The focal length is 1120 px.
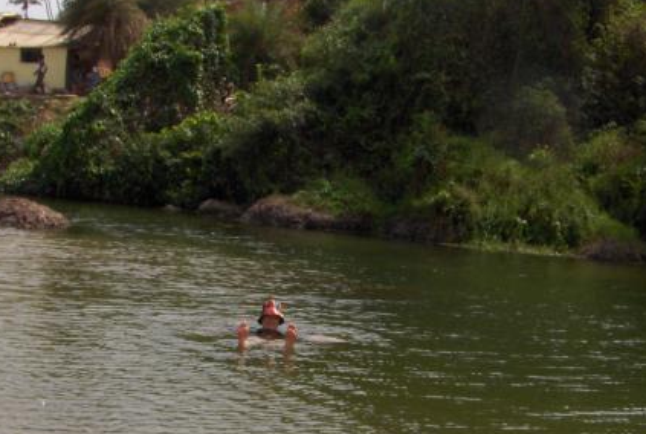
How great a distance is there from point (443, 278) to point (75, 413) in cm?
1575

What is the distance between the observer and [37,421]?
491 inches

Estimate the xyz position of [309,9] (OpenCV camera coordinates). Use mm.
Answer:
(-731, -11051, 59683)

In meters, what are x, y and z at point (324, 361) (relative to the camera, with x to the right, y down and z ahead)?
(0.02, 2.19, 16.89)

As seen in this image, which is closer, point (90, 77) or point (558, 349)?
point (558, 349)

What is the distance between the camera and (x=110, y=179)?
47.9m

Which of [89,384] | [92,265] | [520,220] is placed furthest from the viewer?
[520,220]

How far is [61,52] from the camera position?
63117 millimetres

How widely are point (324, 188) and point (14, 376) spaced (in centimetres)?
2865

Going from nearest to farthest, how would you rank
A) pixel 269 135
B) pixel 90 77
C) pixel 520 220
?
pixel 520 220 → pixel 269 135 → pixel 90 77

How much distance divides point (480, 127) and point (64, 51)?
96.0 ft

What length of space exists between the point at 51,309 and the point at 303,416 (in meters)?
7.78

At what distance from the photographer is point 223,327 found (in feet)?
62.3

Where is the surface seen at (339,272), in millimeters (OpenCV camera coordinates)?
(417, 1383, 27642)

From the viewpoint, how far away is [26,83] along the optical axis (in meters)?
63.6

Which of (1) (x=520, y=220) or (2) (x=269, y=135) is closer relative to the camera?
(1) (x=520, y=220)

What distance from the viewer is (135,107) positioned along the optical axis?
165ft

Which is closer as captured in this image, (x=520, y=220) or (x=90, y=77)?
(x=520, y=220)

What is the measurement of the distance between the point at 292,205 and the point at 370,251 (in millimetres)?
8583

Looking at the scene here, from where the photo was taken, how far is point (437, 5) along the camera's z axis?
4445 centimetres

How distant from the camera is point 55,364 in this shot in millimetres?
15436

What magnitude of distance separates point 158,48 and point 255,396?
38694 millimetres

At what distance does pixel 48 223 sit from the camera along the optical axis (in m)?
33.5
